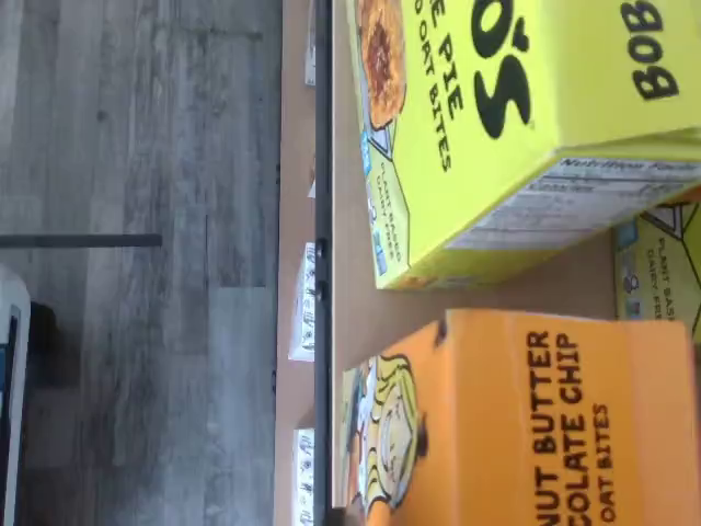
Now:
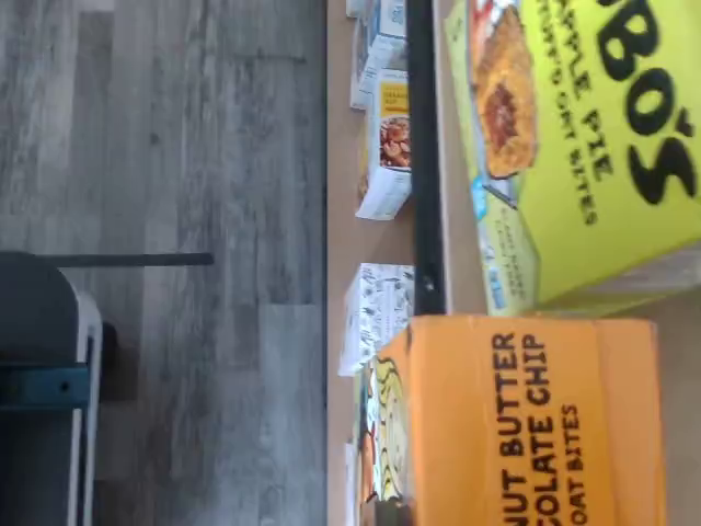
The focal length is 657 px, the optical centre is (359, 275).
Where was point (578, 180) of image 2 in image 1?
[437, 120]
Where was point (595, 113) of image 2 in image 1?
[448, 39]
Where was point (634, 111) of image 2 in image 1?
[479, 30]
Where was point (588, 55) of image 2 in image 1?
out of view
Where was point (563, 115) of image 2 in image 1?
[424, 47]
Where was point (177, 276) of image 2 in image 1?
[123, 258]
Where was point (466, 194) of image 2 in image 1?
[356, 151]
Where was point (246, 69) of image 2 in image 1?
[200, 44]
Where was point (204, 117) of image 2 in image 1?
[154, 93]
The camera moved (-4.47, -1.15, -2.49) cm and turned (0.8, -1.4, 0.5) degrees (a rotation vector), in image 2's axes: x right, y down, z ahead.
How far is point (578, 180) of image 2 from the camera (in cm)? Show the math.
Match in image 1: (437, 120)
Lens distortion: small
Corrected for the turn = (437, 120) rotated by (-0.8, 1.4, -0.5) degrees = (452, 128)
Shift in x = 452 − 578 = -126 px
Pixels from centre = 452 − 359 = 93 px
Depth = (focal length × move right − pixels from centre × move ahead) / shift = (657 × (-4.47) − 93 × (-2.49)) / (-126) = (-2936.79 − (-231.57)) / (-126) = -2705.22 / (-126) = 21.5 cm
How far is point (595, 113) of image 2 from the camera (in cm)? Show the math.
Match in image 1: (448, 39)
Lens distortion: small
Corrected for the turn = (448, 39) rotated by (-0.8, 1.4, -0.5) degrees = (462, 48)
Shift in x = 462 − 595 = -133 px
Pixels from centre = 462 − 359 = 103 px
Depth = (focal length × move right − pixels from centre × move ahead) / shift = (657 × (-4.47) − 103 × (-2.49)) / (-133) = (-2936.79 − (-256.47)) / (-133) = -2680.32 / (-133) = 20.2 cm
